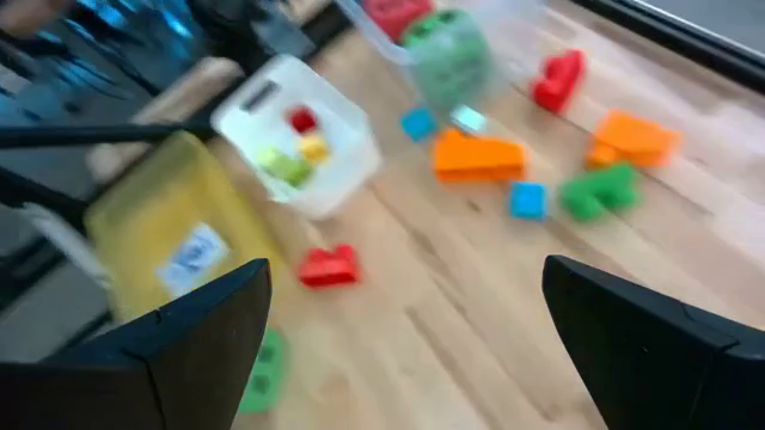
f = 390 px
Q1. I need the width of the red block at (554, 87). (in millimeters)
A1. 40 mm

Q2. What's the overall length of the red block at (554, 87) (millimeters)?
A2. 68 mm

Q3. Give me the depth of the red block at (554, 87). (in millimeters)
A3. 416 mm

